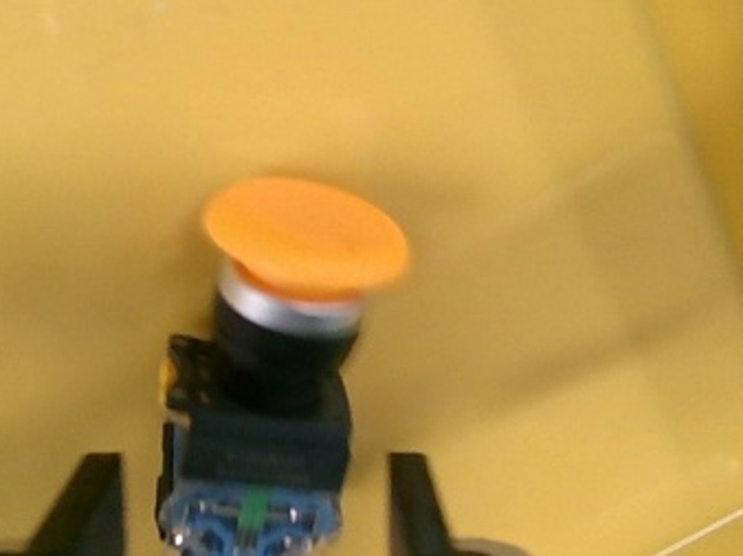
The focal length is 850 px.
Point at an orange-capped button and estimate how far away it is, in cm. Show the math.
Position in the image: (308, 240)
Edge pixels: (203, 215), (406, 266)
Span in pixels = √((406 − 203)² + (266 − 215)²) = 209 px
Physical span ≈ 3.8 cm
Distance = focal length × physical span ÷ span in pixels = 850 × 3.8 ÷ 209 = 15.5 cm
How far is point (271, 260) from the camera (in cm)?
14.8
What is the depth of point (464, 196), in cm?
18.3
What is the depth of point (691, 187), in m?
0.190
